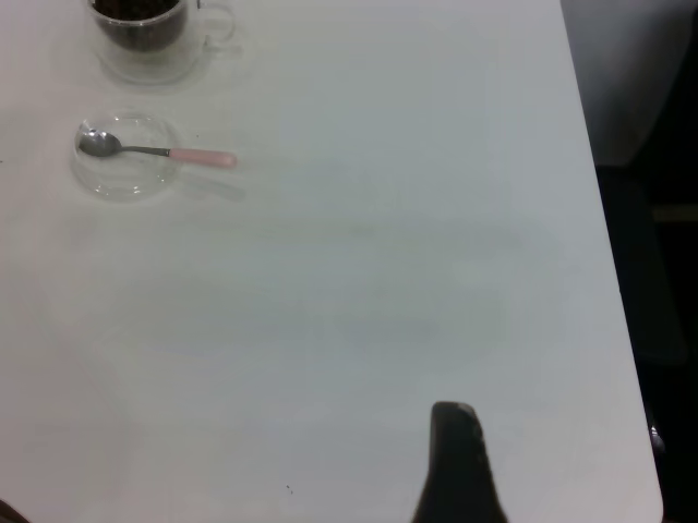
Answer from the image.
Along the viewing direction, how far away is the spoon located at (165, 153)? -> It's 0.558 m away.
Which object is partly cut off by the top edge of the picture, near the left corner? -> A clear glass cup with dark contents
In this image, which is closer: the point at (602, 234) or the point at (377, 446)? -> Pretty sure it's the point at (377, 446).
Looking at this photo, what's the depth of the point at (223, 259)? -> The depth is 0.515 m.
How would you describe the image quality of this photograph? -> The image is somewhat soft and grainy, with dull, muted lighting.
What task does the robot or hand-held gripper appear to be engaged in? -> It appears to be handling or arranging a cup, a clear round dish and a spoon on a table, although the exact task is not certain.
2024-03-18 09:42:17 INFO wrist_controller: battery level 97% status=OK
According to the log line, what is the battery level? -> 97%
